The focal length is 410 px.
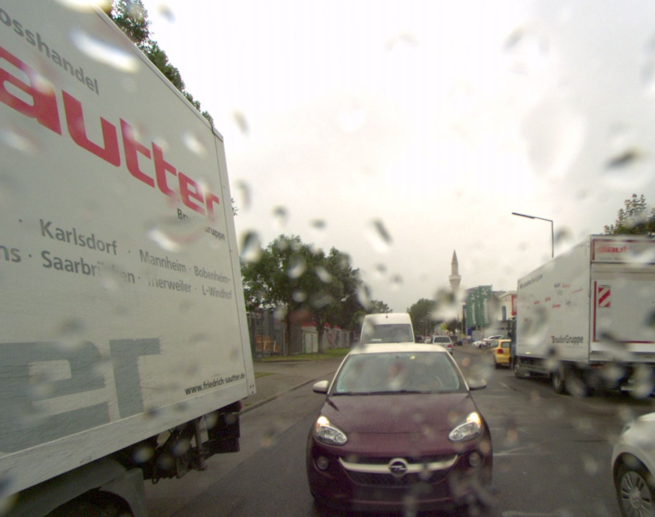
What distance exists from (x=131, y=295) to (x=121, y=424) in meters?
0.81

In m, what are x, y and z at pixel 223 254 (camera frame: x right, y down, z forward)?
(-0.97, 0.00, 4.31)

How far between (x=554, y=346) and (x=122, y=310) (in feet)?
33.7

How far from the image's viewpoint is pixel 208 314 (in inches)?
147

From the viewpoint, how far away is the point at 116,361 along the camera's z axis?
8.42 ft

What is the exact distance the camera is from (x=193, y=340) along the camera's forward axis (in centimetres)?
344

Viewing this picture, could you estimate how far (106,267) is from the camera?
2701 mm

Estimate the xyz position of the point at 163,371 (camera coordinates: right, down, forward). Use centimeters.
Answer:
(-111, 80, 296)

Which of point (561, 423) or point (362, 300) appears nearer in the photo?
point (561, 423)

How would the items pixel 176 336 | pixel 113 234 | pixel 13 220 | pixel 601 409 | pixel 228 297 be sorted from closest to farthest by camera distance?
pixel 13 220
pixel 113 234
pixel 176 336
pixel 228 297
pixel 601 409

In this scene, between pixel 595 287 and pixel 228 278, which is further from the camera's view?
pixel 595 287

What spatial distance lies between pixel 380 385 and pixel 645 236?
16896 millimetres

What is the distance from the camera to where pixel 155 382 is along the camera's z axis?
113 inches

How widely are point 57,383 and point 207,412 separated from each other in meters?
1.42

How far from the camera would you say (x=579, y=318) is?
8265mm

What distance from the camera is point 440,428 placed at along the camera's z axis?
11.0ft

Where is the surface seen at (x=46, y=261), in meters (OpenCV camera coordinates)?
(-1.34, 0.05, 2.30)

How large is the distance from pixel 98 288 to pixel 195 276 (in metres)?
1.14

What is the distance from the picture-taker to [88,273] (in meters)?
2.52

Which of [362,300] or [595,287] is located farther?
[362,300]

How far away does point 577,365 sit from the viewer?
8.33m

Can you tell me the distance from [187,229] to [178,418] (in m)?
1.52

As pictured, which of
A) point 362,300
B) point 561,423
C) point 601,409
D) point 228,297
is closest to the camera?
point 228,297
